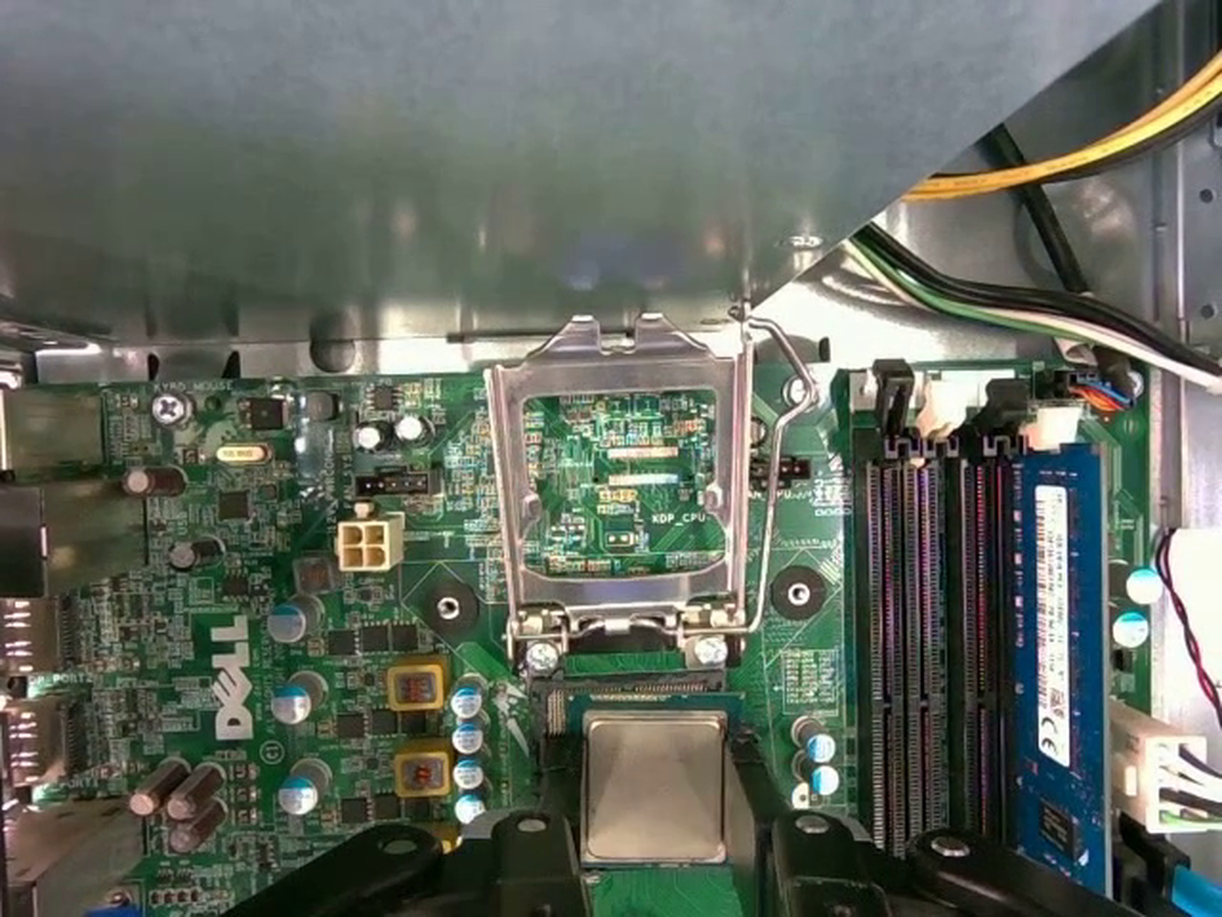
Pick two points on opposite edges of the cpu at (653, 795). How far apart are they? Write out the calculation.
Physical span ≈ 2.9 cm
Edge pixels: (653, 715), (653, 862)
Span in pixels = 862 - 715 = 147 px
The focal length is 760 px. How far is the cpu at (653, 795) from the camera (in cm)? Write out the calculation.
Distance from the camera = focal length * physical span / span in pixels = 760 * 2.9 / 147 = 15.0 cm
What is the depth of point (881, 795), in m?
0.164
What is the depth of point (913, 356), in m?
0.172
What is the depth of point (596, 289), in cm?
12.1
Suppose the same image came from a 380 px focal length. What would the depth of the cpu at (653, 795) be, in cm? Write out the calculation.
Distance from the camera = focal length * physical span / span in pixels = 380 * 2.9 / 147 = 7.5 cm
